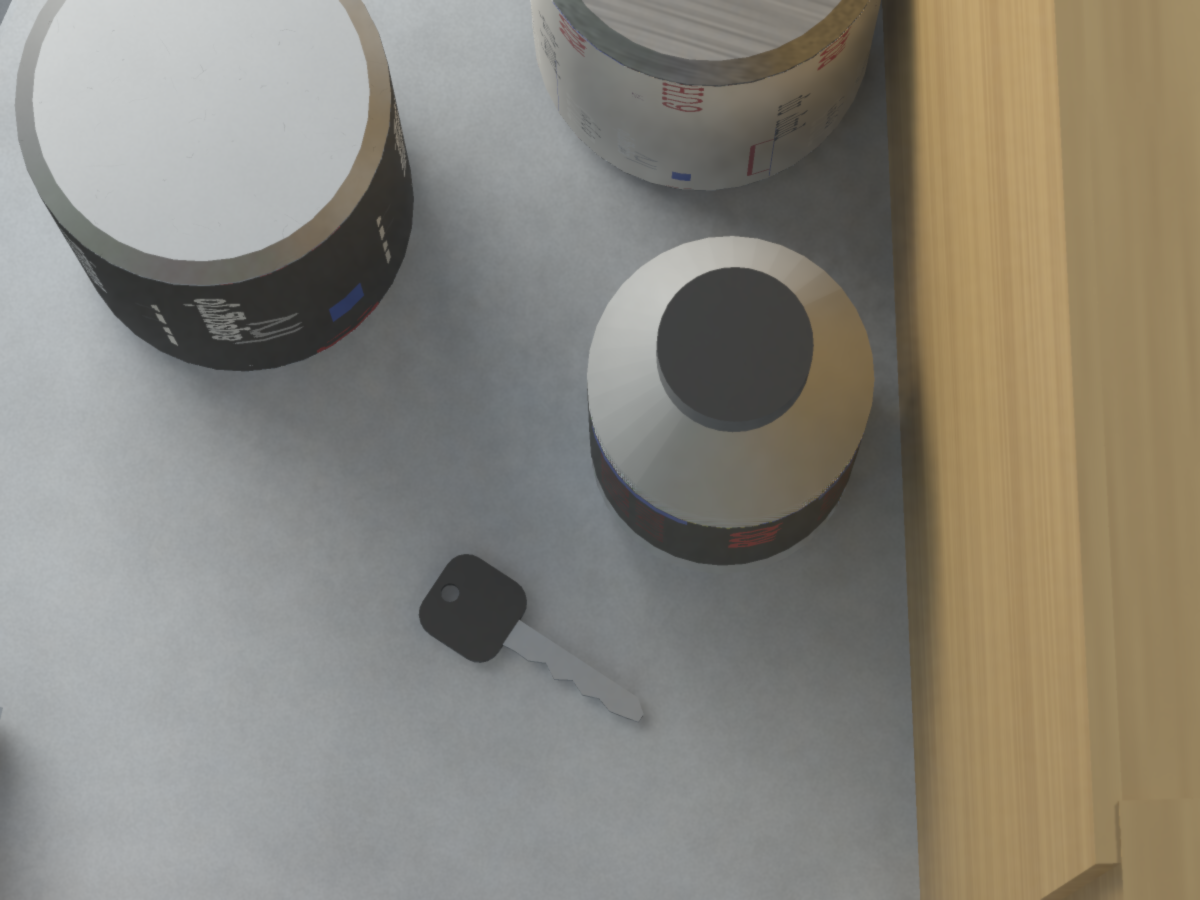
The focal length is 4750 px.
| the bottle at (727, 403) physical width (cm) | 5.6 |
